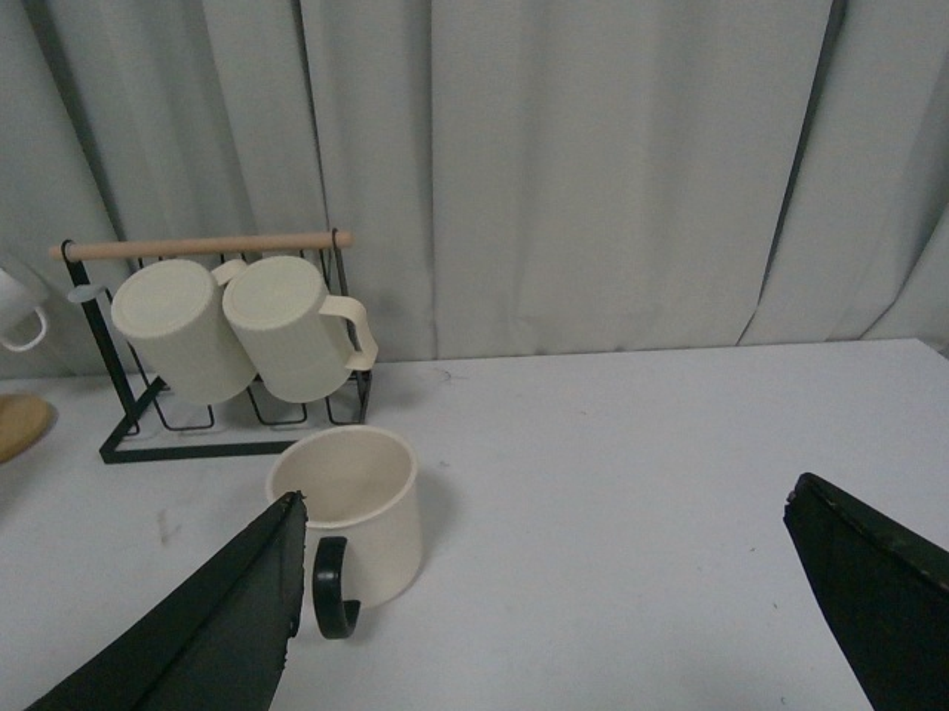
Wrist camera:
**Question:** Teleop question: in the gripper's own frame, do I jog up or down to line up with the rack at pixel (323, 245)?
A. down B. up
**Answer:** A.

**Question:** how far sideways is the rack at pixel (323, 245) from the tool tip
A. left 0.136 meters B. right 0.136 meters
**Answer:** A.

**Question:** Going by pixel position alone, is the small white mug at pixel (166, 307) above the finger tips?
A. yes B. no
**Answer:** A.

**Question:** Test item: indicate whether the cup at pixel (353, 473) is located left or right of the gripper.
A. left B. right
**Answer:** A.

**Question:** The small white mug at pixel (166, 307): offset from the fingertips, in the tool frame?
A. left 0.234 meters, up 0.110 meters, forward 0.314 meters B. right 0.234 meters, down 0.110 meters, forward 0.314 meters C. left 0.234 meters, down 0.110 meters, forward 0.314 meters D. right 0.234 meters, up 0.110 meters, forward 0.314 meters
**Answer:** C.

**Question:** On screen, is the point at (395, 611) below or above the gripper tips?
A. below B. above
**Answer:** A.

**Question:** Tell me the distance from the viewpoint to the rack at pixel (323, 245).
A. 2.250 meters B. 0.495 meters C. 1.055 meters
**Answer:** B.

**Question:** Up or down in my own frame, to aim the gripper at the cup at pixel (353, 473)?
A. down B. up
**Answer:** A.

